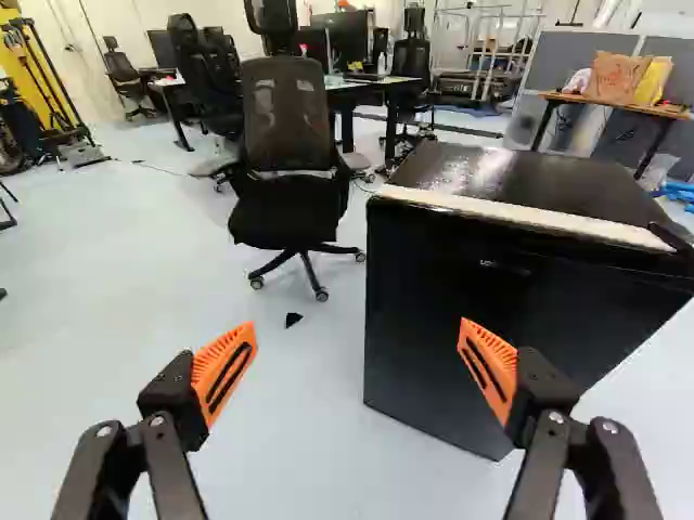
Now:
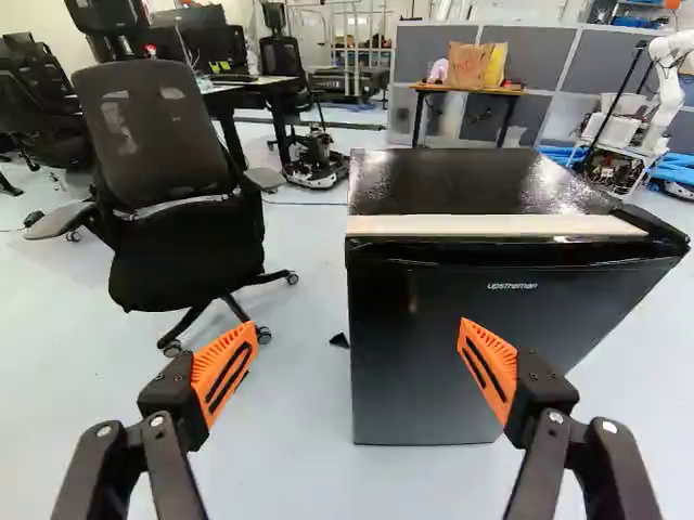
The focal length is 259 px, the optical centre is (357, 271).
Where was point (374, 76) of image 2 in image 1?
[508, 82]
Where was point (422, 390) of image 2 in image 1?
[426, 364]
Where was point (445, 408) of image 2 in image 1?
[448, 395]
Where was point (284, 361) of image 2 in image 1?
[333, 320]
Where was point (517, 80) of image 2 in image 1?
[679, 101]
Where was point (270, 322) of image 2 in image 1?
[331, 285]
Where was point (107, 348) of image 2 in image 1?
[218, 270]
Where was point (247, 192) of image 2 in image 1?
[340, 172]
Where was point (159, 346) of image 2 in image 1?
[250, 277]
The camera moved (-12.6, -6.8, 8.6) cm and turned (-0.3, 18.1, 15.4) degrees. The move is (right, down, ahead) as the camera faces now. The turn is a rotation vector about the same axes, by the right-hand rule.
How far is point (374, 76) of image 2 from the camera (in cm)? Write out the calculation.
Same point in image 1: (508, 82)
Lens distortion: small
Corrected for the turn = (508, 82) rotated by (0.3, -18.1, -15.4) degrees = (366, 77)
Shift in x = 366 - 374 = -8 px, too small to triangulate
Estimated depth ≈ 478.4 cm
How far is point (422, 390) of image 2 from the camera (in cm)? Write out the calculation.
Same point in image 1: (426, 364)
Lens distortion: small
Corrected for the turn = (426, 364) rotated by (0.3, -18.1, -15.4) degrees = (364, 348)
Shift in x = 364 - 422 = -58 px
Pixels from centre = 364 - 357 = 7 px
Depth = (focal length * move right - pixels from centre * move ahead) / shift = (259 * (-12.6) - 7 * 8.6) / (-58) = (-3263.4 - 60.2) / (-58) = -3323.6 / (-58) = 57.3 cm
